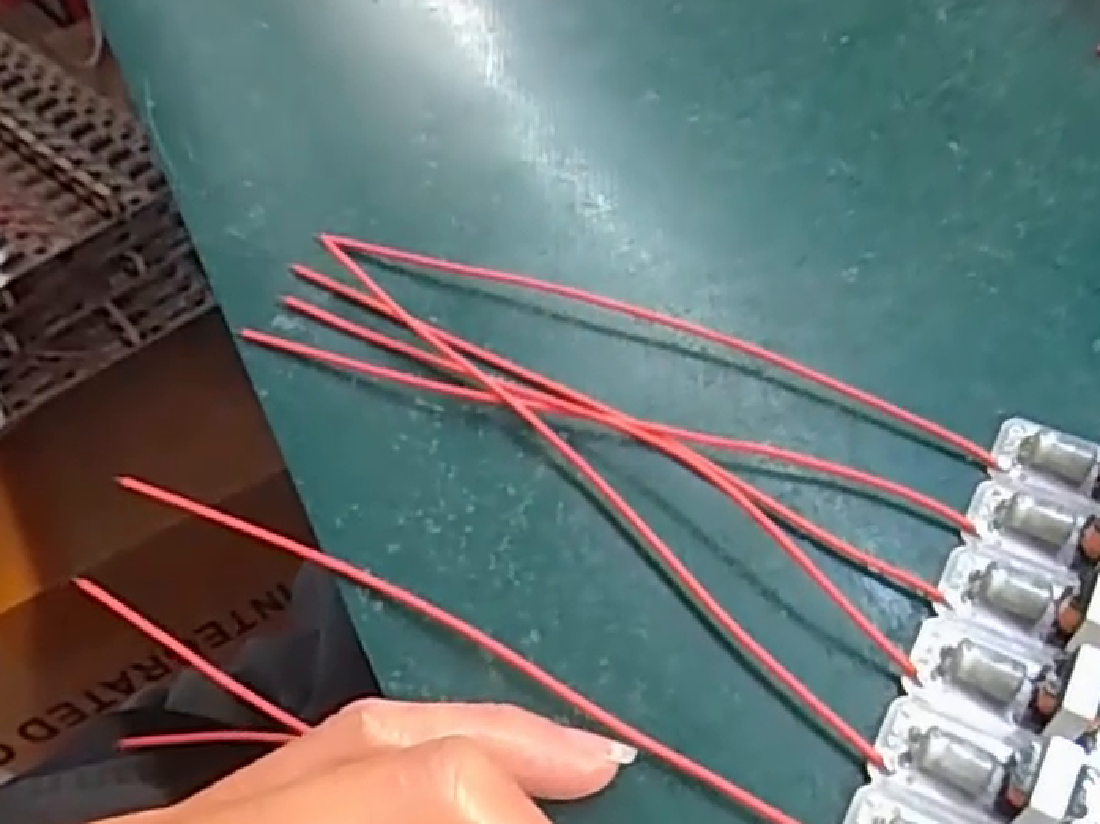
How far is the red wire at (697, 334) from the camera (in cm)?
20.7
